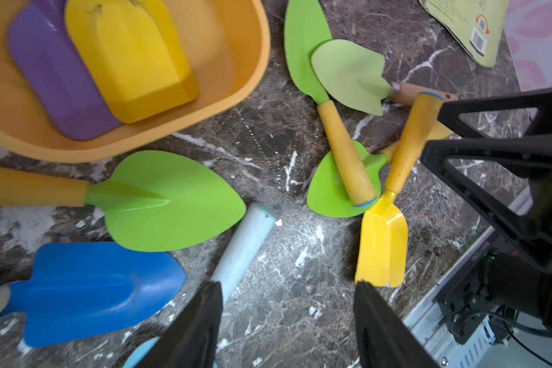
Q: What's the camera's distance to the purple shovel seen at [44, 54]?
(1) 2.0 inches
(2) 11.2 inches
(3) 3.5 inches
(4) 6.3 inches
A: 4
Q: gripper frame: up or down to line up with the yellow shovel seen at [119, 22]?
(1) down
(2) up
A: 2
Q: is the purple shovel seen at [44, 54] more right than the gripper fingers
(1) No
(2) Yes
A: 1
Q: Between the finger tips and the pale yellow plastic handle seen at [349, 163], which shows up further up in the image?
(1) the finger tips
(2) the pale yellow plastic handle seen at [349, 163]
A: 2
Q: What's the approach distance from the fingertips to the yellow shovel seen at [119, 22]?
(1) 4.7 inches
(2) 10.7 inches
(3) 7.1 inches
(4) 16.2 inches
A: 1
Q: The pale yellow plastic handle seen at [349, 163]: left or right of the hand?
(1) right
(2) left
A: 1
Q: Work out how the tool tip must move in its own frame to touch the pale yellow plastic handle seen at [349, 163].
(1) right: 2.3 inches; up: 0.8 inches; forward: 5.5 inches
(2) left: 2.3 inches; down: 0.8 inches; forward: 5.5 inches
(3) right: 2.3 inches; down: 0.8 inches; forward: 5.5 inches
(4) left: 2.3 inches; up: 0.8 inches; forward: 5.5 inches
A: 3
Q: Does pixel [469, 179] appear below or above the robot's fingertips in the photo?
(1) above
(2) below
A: 1
